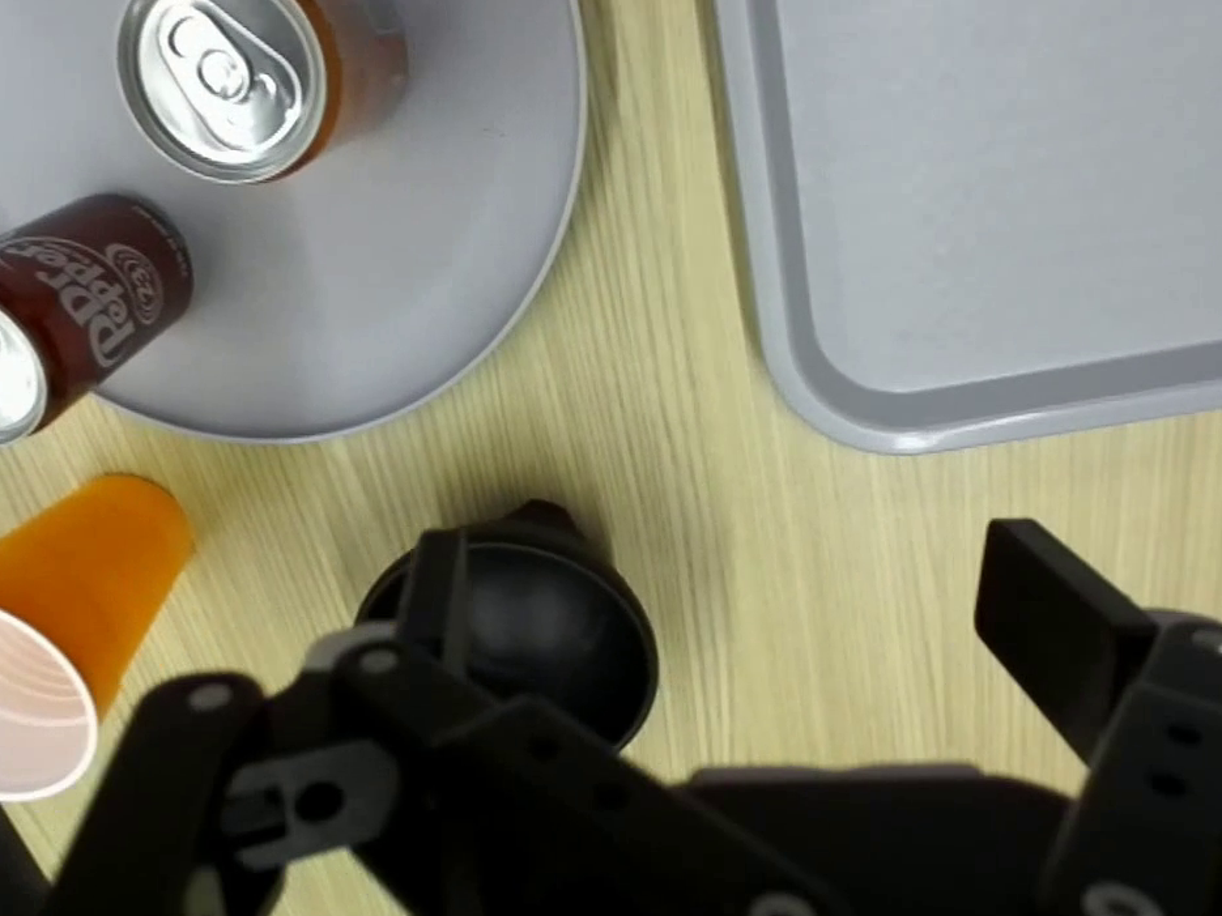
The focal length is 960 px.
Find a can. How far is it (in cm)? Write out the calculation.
Location: (9, 326)
Edges: (0, 236), (75, 401)
Apparent size = √((75 − 0)² + (401 − 236)²) = 181 px
Physical size ≈ 5.6 cm
Depth = focal length × physical size ÷ apparent size = 960 × 5.6 ÷ 181 = 29.7 cm
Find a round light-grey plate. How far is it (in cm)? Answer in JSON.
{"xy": [370, 260], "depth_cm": 36.6}
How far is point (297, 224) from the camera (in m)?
0.363
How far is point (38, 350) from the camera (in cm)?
28.1
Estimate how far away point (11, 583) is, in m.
0.334
